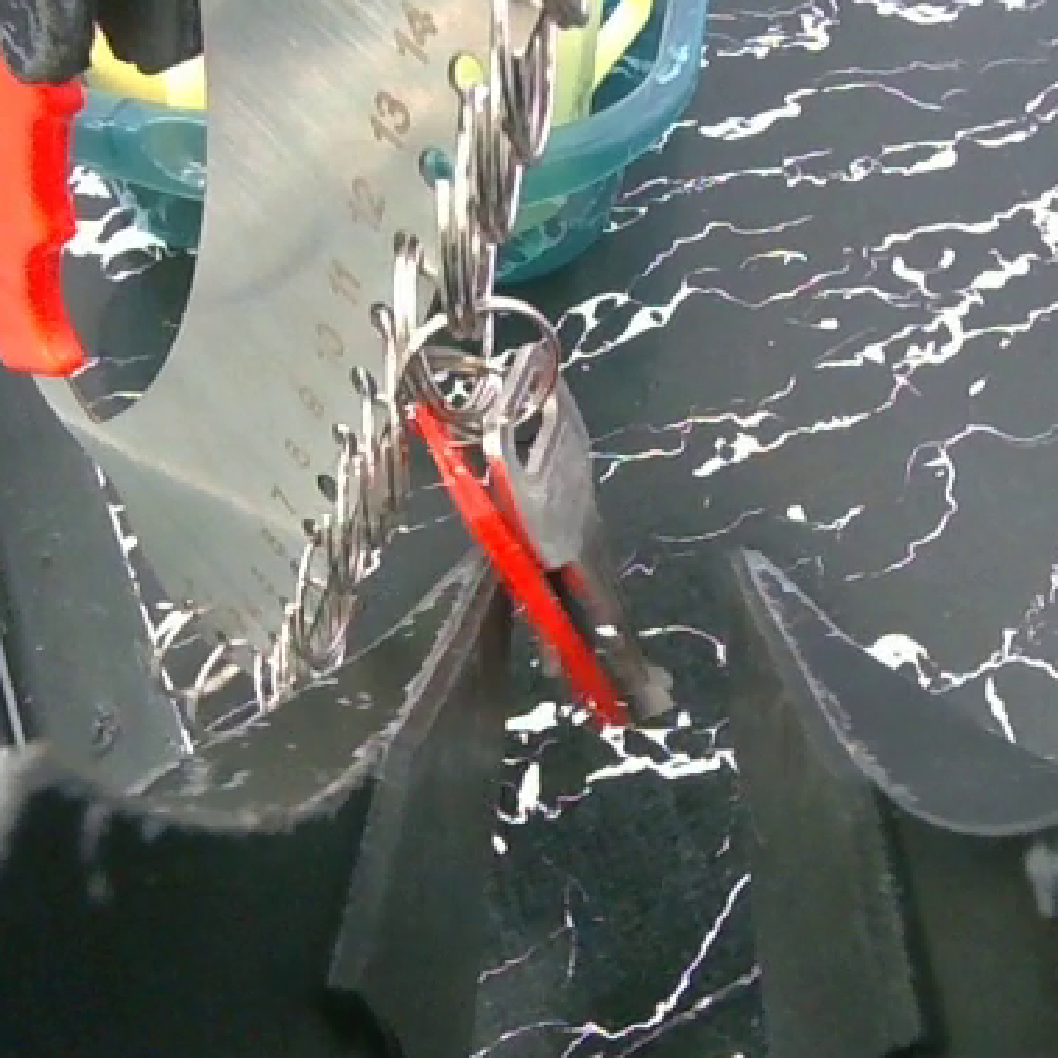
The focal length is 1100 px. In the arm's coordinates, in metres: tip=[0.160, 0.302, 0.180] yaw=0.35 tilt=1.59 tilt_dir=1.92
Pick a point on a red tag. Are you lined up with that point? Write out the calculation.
Red tag: at (526, 582)
Going straight down, the gripper lands at: (577, 945)
Offset right in the picture ≈ -0.011 m
Offset up in the picture ≈ -0.016 m, after correcting for the viewing angle (in raw pixels, the point is above the landing spot)
Picture right, in the arm's axes = (cos(yaw), sin(yaw)) = (cos(0.35), sin(0.35)) = (0.939, 0.343)
Picture up, in the arm's axes = (-sin(yaw), cos(yaw)) = (-0.343, 0.939)
Move = offset right · picture right + offset up · picture up = -0.011 · (0.939, 0.343) + (-0.016) · (-0.343, 0.939) = (-0.005, -0.019) m
Target = tip + move = (0.160, 0.302) + (-0.005, -0.019) = (0.155, 0.283) m
Length of the move = √((-0.005)² + (-0.019)²) = 0.01965 m
Lined up (within 0.02 m)? 0.01965 < 0.02, so yes
